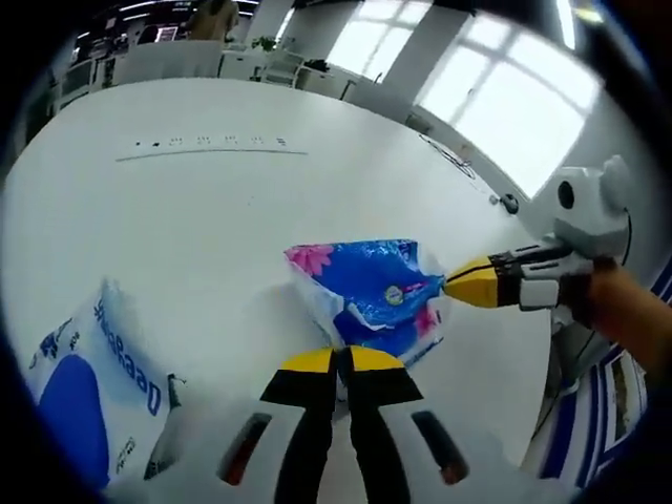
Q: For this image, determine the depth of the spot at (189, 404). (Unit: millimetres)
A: 80 mm
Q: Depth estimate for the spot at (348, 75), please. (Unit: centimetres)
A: 269.1 cm
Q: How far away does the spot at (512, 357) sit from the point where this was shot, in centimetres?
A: 22.6 cm
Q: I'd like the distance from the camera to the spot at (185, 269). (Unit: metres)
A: 0.132 m
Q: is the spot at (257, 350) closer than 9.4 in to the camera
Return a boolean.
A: true
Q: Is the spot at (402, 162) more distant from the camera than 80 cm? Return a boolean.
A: false
